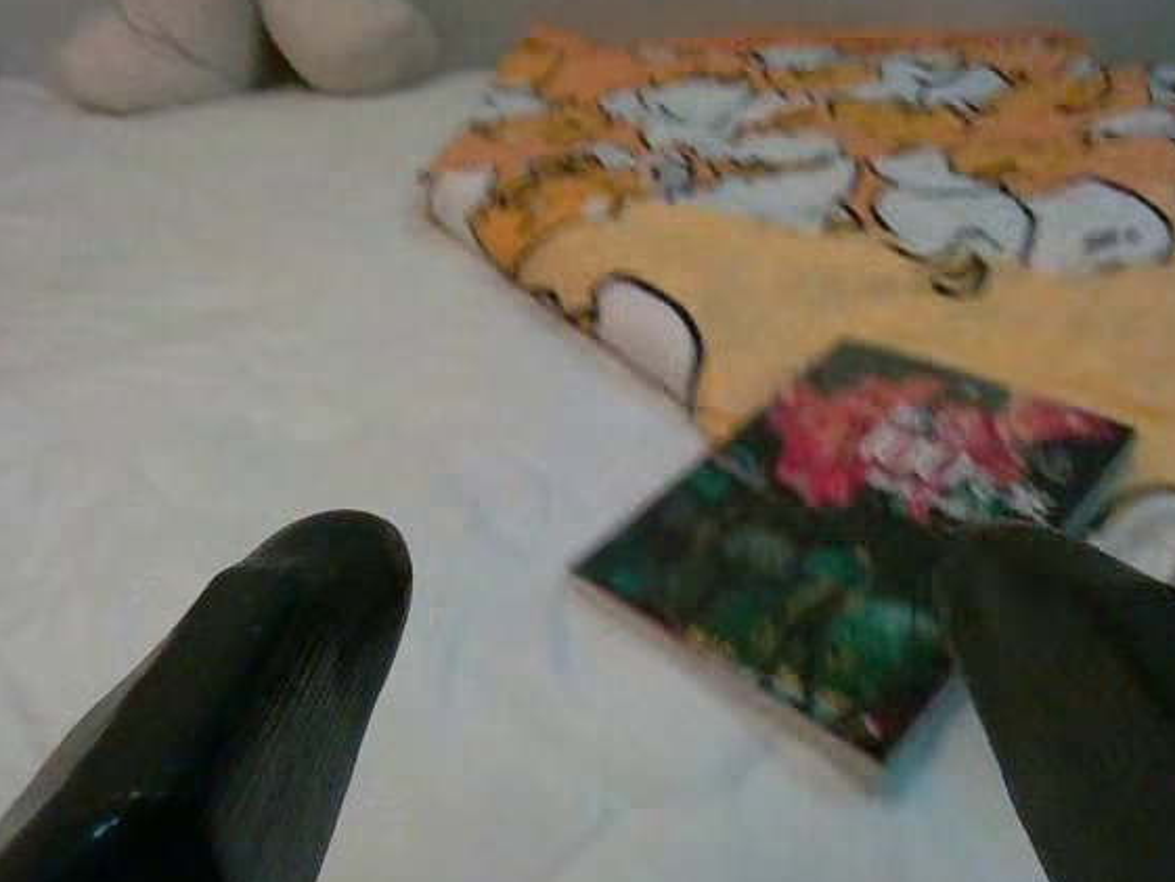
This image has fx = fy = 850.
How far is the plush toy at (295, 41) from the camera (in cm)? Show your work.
Real span ~ 43.9 cm
Endpoints: (65, 41), (434, 41)
Span in the image = 434 - 65 = 369 px
Distance from the camera = focal length * real span / span in the image = 850 * 43.9 / 369 = 101.1 cm
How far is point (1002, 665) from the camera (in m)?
0.089
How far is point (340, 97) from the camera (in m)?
1.033
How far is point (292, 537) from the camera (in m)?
0.087
